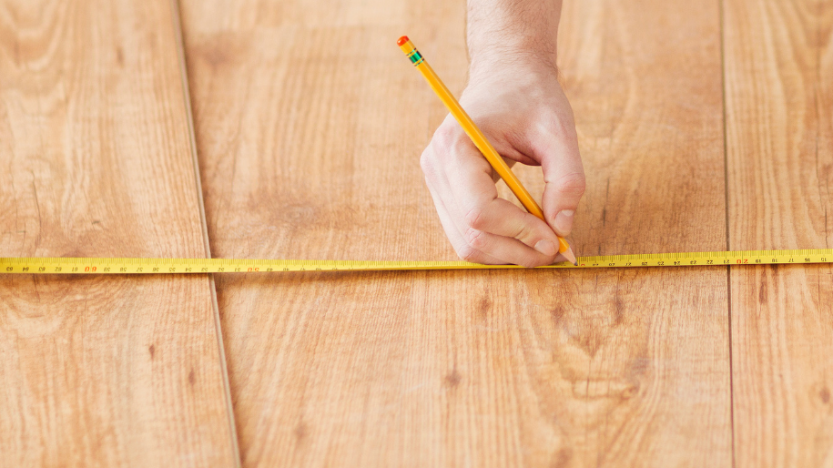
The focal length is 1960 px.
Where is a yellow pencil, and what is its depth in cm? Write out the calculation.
Pixel: (481, 141)
Endpoints: (401, 38), (577, 262)
Size in the image = √((577 − 401)² + (262 − 38)²) = 285 px
True size ≈ 15.6 cm
Distance from the camera = focal length × true size / size in the image = 1960 × 15.6 / 285 = 107.3 cm
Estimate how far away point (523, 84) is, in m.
1.120
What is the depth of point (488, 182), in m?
1.089
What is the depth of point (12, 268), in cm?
113.6
